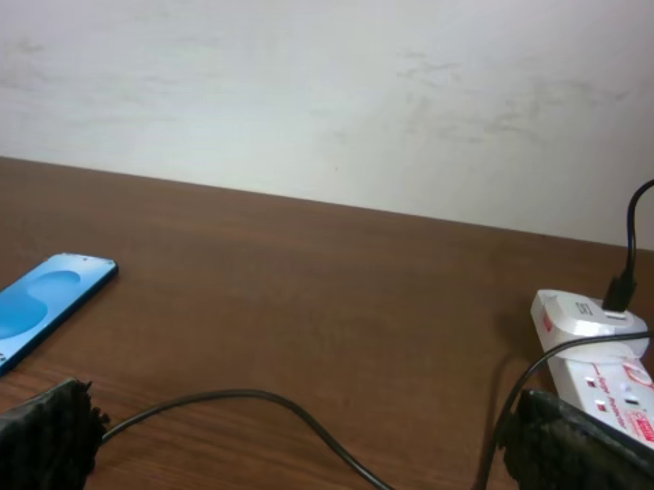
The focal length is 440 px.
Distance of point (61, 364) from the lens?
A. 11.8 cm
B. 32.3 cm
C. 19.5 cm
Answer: B
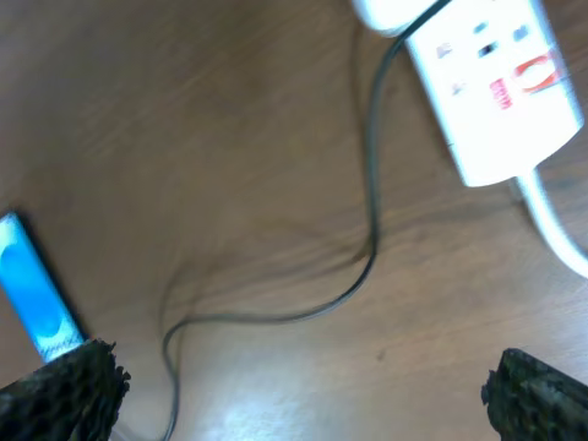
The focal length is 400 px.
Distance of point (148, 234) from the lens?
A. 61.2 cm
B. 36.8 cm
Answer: B
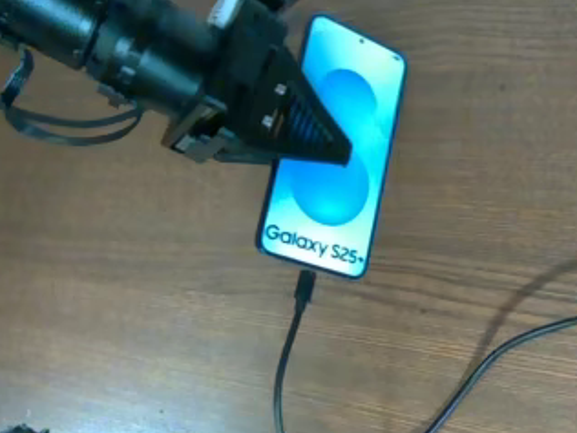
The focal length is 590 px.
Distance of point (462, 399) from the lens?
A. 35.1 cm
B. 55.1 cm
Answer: A
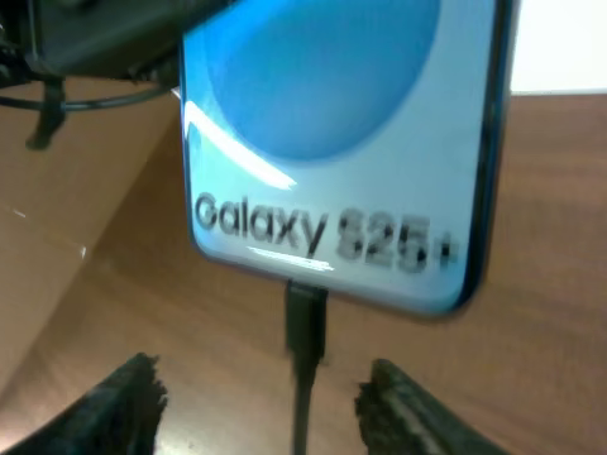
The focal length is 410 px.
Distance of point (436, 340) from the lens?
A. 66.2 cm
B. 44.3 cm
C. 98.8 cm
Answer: B
